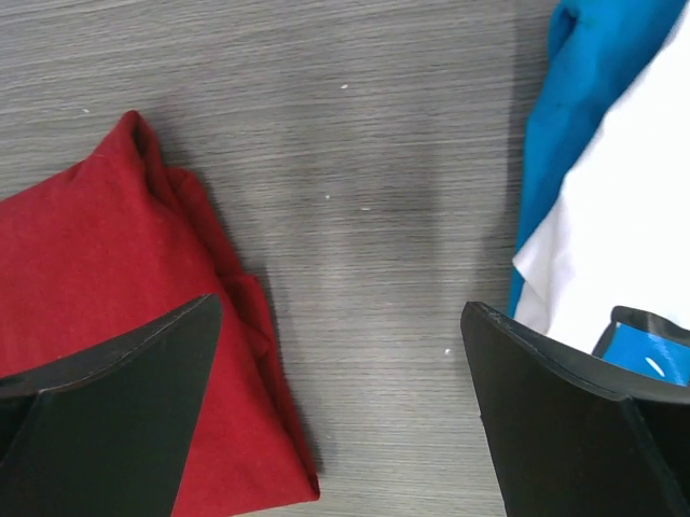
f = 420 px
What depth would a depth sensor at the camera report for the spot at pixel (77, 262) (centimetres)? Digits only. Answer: 22
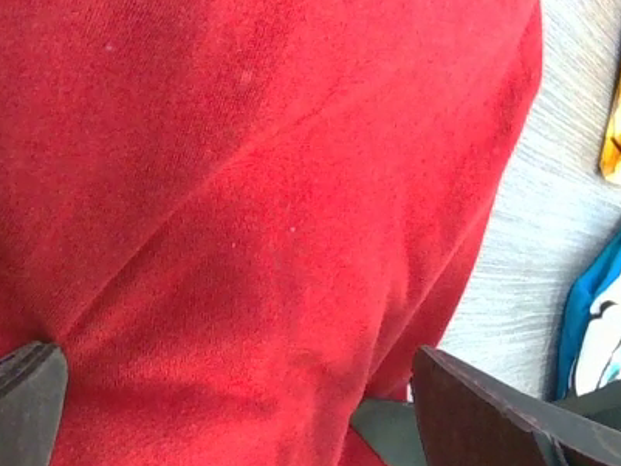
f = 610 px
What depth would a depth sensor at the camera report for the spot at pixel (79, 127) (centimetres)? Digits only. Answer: 12
